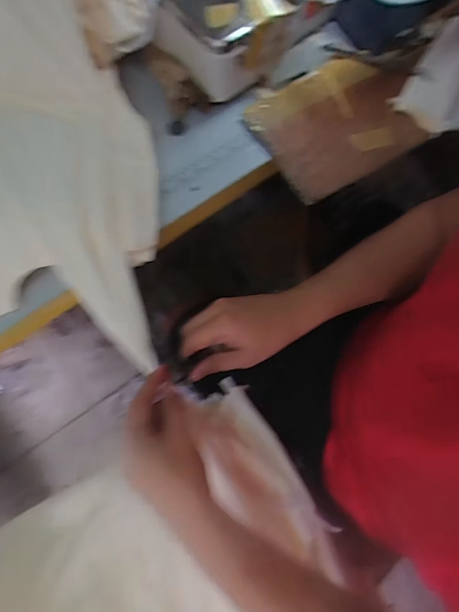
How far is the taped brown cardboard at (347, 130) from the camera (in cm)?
49.5
